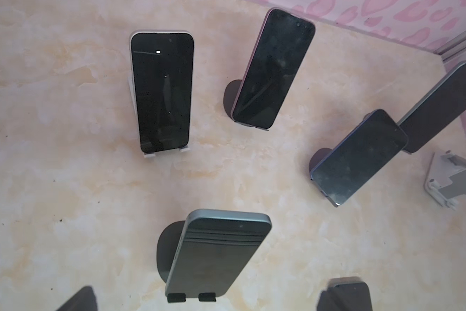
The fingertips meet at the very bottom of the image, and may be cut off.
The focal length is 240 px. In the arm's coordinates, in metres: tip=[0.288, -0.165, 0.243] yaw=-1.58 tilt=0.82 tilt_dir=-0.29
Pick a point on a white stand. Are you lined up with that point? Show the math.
White stand: at (184, 149)
Where the gripper would land if lowered vertically: (153, 265)
Gap right in the picture ≈ 0.037 m
Gap up in the picture ≈ 0.153 m
Picture right, in the arm's axes = (cos(yaw), sin(yaw)) = (cos(-1.58), sin(-1.58)) = (-0.009, -1.000)
Picture up, in the arm's axes = (-sin(yaw), cos(yaw)) = (1.000, -0.009)
Move = gap right * picture right + gap up * picture up = 0.037 * (-0.009, -1.000) + 0.153 * (1.000, -0.009) = (0.153, -0.038) m
Goal = tip + move = (0.288, -0.165) + (0.153, -0.038) = (0.441, -0.203) m
Distance to move = sqrt(0.153^2 + (-0.038)^2) = 0.158 m
Lined up (within 0.02 m)? 0.158 >= 0.02, so no
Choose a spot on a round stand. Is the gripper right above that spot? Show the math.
Round stand: at (170, 237)
Where the gripper would land if lowered vertically: (153, 265)
Gap right in the picture ≈ 0.021 m
Gap up in the picture ≈ 0.032 m
Picture right, in the arm's axes = (cos(yaw), sin(yaw)) = (cos(-1.58), sin(-1.58)) = (-0.009, -1.000)
Picture up, in the arm's axes = (-sin(yaw), cos(yaw)) = (1.000, -0.009)
Move = gap right * picture right + gap up * picture up = 0.021 * (-0.009, -1.000) + 0.032 * (1.000, -0.009) = (0.032, -0.021) m
Goal = tip + move = (0.288, -0.165) + (0.032, -0.021) = (0.320, -0.186) m
Distance to move = sqrt(0.032^2 + (-0.021)^2) = 0.038 m
Lined up (within 0.02 m)? 0.038 >= 0.02, so no
